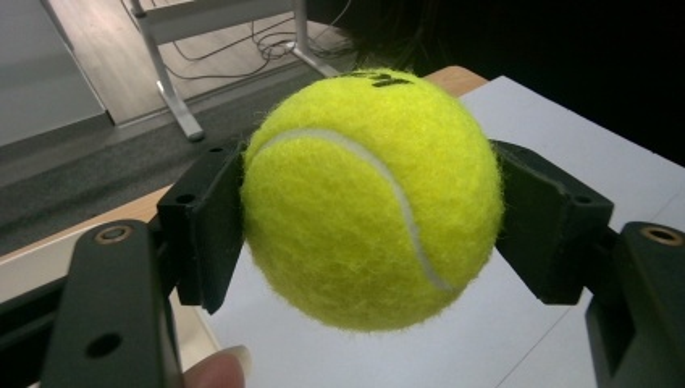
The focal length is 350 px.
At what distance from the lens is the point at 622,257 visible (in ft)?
0.224

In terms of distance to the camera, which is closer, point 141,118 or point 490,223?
point 490,223

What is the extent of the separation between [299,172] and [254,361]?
10.14 inches

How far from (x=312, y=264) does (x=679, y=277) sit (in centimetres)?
7.0

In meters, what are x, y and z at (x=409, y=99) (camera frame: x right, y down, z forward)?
(0.016, -0.023, 0.085)

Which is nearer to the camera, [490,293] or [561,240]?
[561,240]

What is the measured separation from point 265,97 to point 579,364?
1.725m

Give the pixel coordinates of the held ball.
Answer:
[372, 198]

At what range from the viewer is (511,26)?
1245mm

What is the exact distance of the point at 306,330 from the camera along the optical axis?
1.004ft

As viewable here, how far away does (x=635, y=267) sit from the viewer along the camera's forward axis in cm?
6.3

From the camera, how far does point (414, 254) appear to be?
80mm

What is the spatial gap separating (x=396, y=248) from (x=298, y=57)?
2.187 m

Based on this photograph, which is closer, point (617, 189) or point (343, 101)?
point (343, 101)

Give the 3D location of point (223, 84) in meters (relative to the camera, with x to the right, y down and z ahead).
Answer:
(-0.631, -0.582, 1.861)

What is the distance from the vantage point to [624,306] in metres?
0.070

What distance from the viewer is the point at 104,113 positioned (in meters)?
1.563

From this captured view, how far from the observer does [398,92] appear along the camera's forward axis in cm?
8.6
